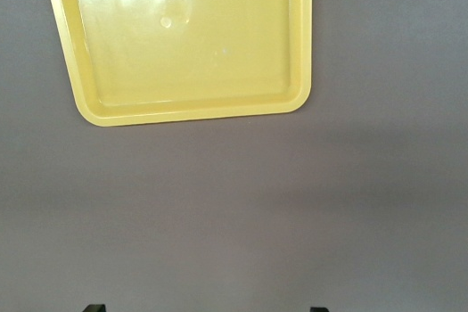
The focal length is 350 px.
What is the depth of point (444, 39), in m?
0.488
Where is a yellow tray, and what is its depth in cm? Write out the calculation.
Pixel: (163, 47)
Opposite edges: (63, 49), (310, 49)
Size in the image = 310 - 63 = 247 px
Actual size ≈ 33.3 cm
Depth = focal length · actual size / size in the image = 350 · 33.3 / 247 = 47.2 cm
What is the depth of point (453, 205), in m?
0.588
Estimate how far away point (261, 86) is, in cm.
50.9
